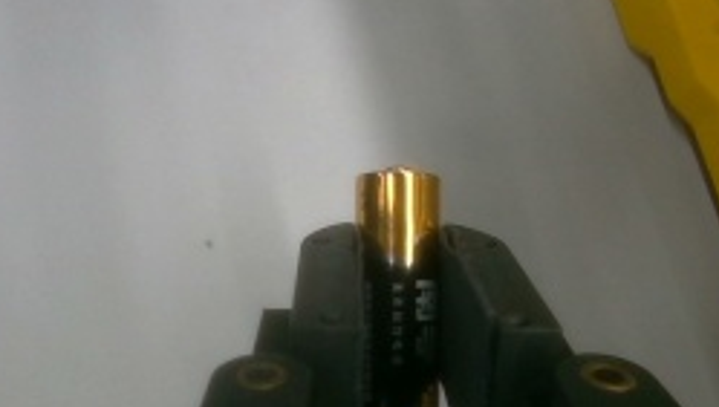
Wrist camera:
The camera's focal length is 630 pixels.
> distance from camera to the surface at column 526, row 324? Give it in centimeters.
7.3 centimeters
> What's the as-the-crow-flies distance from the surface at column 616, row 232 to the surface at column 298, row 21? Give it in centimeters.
11.3 centimeters
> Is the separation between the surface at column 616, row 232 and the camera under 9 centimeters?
No
